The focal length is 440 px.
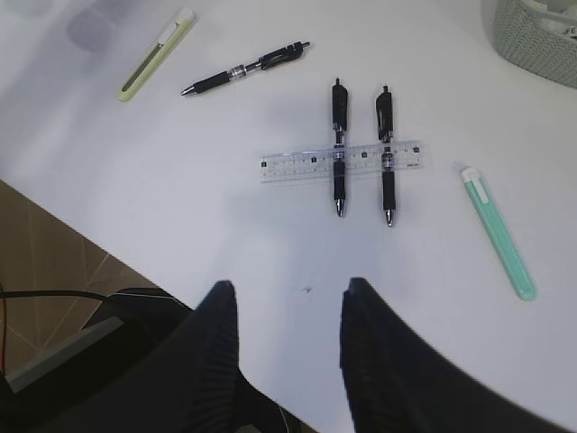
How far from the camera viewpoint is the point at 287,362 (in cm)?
40.2

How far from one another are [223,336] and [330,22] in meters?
0.460

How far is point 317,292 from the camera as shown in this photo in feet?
1.361

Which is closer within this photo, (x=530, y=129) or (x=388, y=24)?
(x=530, y=129)

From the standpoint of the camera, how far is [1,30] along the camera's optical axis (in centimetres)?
53.1

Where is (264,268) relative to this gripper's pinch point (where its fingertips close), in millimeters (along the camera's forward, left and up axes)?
(304, 23, -41)

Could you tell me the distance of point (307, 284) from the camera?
41.7 centimetres

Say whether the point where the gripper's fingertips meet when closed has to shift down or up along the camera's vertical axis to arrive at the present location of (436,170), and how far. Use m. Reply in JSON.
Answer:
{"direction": "up", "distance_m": 0.053}

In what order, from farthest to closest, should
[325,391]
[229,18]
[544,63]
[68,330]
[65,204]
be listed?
[68,330], [229,18], [65,204], [544,63], [325,391]

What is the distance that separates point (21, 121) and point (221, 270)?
0.939 ft

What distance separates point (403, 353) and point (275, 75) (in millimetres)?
433

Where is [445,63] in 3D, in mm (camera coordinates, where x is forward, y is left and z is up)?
(466, -163, 142)

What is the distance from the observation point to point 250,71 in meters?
0.481

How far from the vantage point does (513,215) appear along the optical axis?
418mm

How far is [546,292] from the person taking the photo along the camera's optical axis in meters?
0.397

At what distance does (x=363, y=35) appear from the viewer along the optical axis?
484 millimetres

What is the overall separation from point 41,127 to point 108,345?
463mm

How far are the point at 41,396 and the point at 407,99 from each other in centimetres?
60.2

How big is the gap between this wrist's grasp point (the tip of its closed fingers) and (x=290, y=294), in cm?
30.3

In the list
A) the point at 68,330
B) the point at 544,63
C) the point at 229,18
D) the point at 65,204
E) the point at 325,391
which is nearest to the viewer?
the point at 325,391

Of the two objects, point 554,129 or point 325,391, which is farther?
point 554,129

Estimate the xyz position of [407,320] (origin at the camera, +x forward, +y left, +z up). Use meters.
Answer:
(0.401, -0.107, -0.110)

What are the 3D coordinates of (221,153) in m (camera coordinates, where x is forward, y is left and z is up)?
(0.462, 0.072, 0.047)

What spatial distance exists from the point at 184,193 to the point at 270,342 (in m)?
0.170

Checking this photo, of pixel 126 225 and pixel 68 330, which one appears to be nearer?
pixel 126 225

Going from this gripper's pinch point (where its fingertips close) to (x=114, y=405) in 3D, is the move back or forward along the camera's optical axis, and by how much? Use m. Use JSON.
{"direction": "back", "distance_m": 0.056}

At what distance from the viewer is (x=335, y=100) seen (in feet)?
1.494
